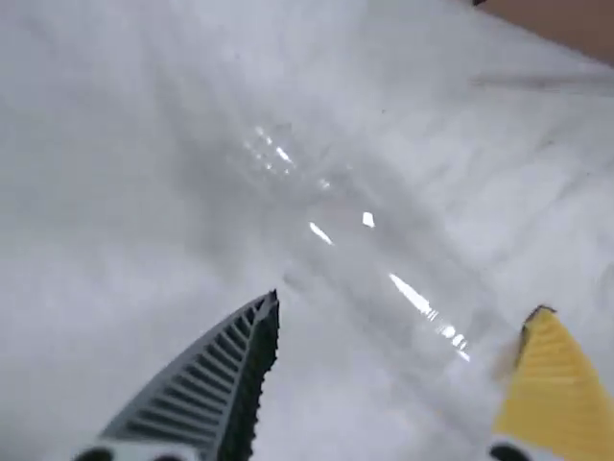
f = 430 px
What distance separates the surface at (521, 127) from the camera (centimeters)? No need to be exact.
14 centimeters
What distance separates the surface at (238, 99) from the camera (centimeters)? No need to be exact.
13 centimeters
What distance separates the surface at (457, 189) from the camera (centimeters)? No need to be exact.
14 centimeters
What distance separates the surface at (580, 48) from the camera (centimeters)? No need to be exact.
13 centimeters
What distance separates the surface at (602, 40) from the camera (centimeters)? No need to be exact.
13 centimeters
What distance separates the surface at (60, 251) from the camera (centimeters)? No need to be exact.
14 centimeters
